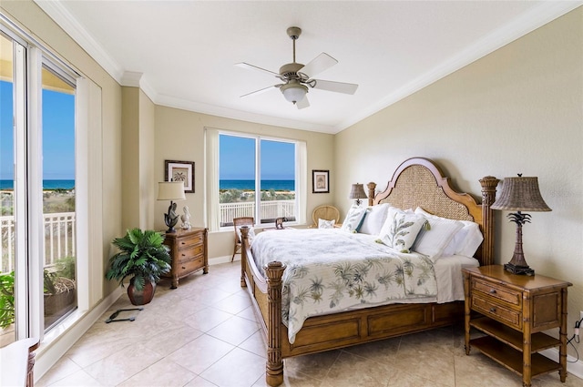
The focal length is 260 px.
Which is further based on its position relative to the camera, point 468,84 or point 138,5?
point 468,84

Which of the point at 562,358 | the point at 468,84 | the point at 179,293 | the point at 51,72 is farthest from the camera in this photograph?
the point at 179,293

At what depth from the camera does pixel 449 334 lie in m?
2.56

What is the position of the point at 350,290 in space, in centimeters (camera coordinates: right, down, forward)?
(48, 80, 213)

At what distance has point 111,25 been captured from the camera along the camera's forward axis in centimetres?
238

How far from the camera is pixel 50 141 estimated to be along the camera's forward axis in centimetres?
231

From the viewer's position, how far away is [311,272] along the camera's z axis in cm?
207

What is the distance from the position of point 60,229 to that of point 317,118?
14.5 feet

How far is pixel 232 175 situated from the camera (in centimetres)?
536

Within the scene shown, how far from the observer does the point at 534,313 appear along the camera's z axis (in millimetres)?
1821

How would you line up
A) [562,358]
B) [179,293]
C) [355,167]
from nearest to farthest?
[562,358] → [179,293] → [355,167]

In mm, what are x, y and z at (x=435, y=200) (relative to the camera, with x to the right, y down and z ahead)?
(1789, 90, 3229)

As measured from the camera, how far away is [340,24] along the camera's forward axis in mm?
2334

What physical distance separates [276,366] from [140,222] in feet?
8.87

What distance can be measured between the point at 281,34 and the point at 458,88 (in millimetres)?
2104

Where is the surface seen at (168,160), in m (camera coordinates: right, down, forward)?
(-2.05, -0.54, 4.33)

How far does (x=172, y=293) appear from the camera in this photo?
3525 mm

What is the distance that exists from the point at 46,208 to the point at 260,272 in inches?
78.1

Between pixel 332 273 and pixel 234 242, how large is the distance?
3242 mm

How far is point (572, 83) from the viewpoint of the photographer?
2.03m

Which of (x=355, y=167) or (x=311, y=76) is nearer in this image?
(x=311, y=76)

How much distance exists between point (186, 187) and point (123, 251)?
65.5 inches

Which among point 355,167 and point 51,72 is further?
point 355,167
